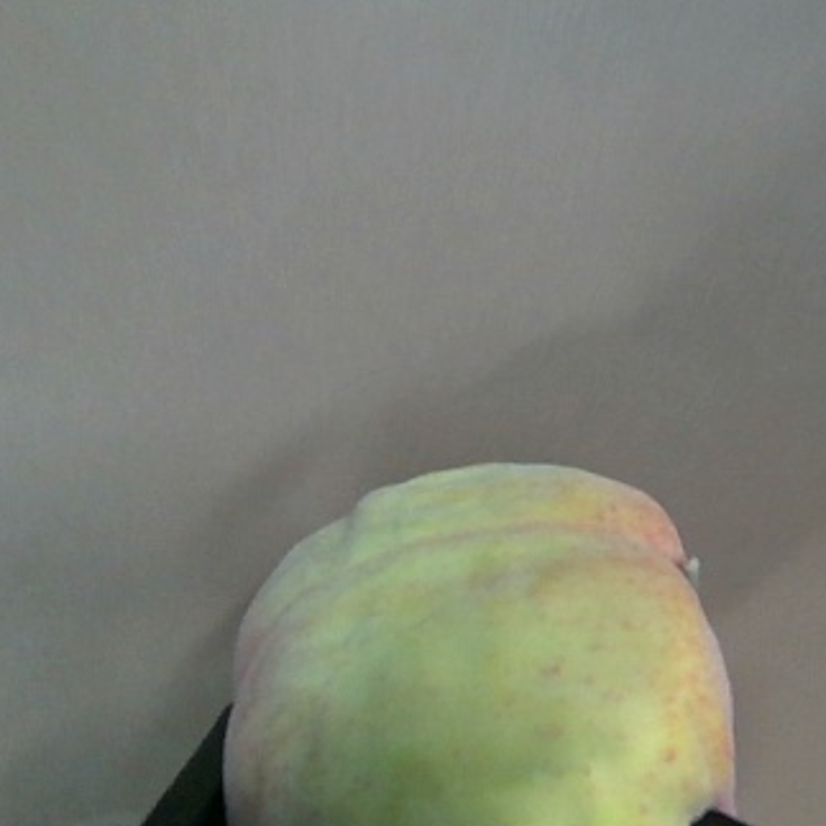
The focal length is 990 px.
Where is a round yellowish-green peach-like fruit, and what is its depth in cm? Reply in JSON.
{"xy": [479, 742], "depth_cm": 11.0}
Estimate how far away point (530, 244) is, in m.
0.209
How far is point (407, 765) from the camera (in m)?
0.110
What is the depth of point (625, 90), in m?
0.207
